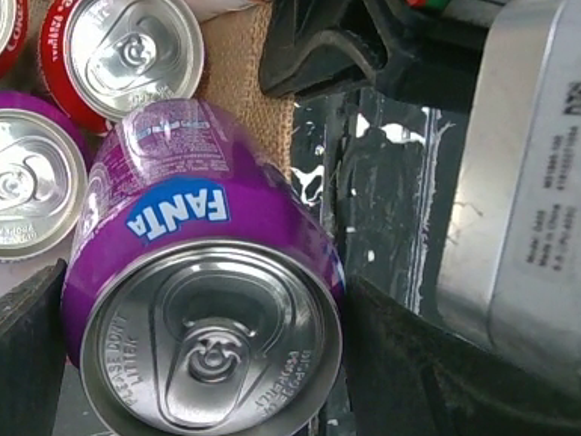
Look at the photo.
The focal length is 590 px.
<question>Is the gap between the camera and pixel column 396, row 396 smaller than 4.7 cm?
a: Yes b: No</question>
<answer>b: No</answer>
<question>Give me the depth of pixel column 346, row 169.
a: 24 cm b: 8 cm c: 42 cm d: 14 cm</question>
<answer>c: 42 cm</answer>
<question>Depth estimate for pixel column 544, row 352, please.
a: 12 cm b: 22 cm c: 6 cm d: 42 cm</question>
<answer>c: 6 cm</answer>
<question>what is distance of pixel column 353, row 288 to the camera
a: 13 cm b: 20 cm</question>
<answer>a: 13 cm</answer>
